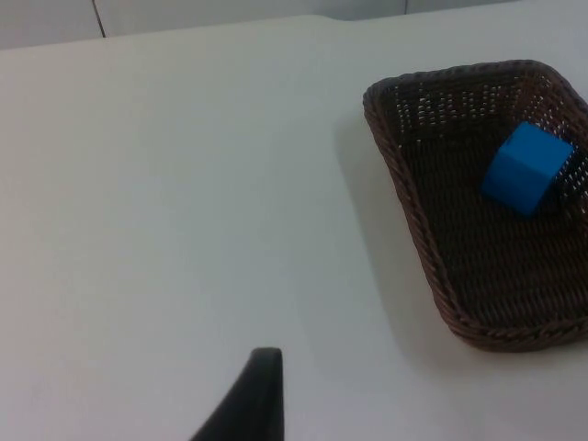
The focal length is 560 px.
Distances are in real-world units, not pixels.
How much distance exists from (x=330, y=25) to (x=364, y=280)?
1.315 feet

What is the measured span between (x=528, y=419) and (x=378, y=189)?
0.782 ft

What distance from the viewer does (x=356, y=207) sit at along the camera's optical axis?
525mm

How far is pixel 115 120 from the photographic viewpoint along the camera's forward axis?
60.8cm

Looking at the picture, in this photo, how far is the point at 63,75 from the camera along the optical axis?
0.662 metres

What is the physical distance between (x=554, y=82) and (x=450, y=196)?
14.7 centimetres

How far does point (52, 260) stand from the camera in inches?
19.21

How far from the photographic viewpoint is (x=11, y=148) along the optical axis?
0.581 meters

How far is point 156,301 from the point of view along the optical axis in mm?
460

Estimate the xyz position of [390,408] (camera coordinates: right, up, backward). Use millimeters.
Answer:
(66, -126, -401)

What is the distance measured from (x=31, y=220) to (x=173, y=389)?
224 mm

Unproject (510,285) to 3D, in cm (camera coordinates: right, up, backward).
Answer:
(17.2, -4.4, -45.8)

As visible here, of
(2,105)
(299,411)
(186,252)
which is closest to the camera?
(299,411)

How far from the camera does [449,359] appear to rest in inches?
16.70

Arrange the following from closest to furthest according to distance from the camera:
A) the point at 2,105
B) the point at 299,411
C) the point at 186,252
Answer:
1. the point at 299,411
2. the point at 186,252
3. the point at 2,105

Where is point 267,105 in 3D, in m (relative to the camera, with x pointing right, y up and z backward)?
(-0.033, 0.139, -0.625)

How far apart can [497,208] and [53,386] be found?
394mm

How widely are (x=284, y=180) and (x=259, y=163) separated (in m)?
0.035

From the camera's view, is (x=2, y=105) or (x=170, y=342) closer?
(x=170, y=342)

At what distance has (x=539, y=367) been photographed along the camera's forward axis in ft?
1.378

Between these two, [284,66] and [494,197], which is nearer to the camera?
[494,197]

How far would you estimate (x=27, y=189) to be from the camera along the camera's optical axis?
1.781 feet

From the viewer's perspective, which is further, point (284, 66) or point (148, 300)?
point (284, 66)
